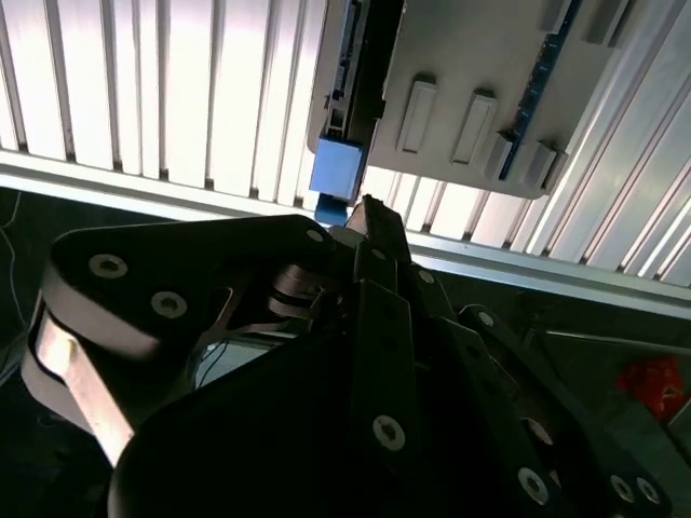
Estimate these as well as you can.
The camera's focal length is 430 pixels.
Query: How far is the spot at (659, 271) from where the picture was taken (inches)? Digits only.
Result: 16.2
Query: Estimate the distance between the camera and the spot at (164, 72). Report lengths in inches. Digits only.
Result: 13.0
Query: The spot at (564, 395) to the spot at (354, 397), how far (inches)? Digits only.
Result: 2.5
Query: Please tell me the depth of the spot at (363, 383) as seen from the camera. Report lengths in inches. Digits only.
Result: 2.9
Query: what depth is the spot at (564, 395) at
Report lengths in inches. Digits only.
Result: 4.1
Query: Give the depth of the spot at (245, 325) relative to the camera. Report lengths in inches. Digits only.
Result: 4.3
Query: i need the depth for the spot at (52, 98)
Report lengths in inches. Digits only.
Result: 13.4
